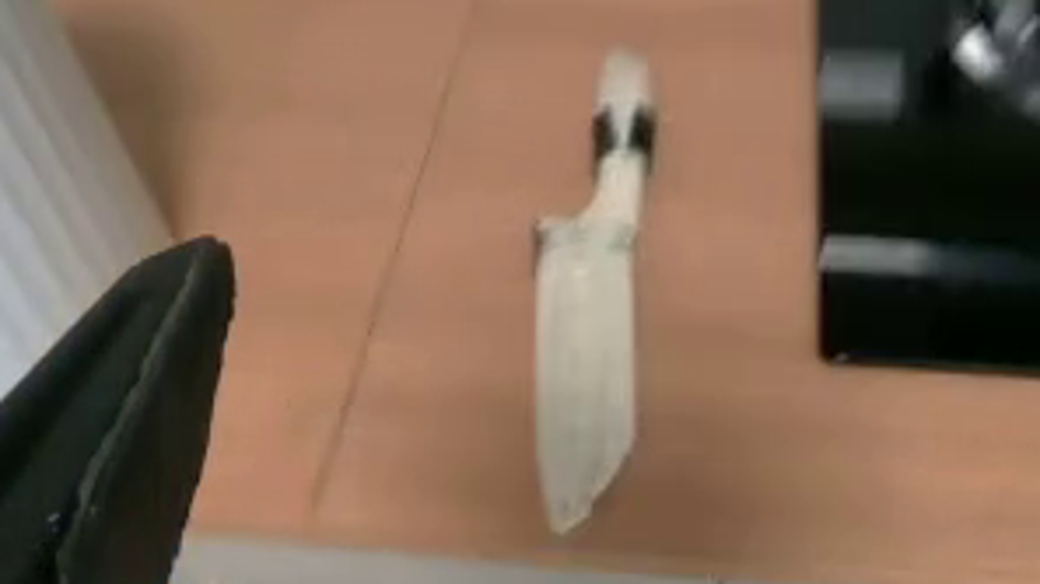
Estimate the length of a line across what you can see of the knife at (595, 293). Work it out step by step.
Real size ≈ 4.5 cm
Edges: (533, 289), (634, 296)
Size in the image = √((634 − 533)² + (296 − 289)²) = 101 px
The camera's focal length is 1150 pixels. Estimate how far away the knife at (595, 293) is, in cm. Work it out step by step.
Depth = focal length × real size ÷ size in the image = 1150 × 4.5 ÷ 101 = 51.2 cm
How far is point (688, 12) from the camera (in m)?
0.629
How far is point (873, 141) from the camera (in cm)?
55.9
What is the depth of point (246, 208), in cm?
56.0
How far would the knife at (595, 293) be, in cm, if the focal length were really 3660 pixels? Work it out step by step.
Depth = focal length × real size ÷ size in the image = 3660 × 4.5 ÷ 101 = 163.1 cm
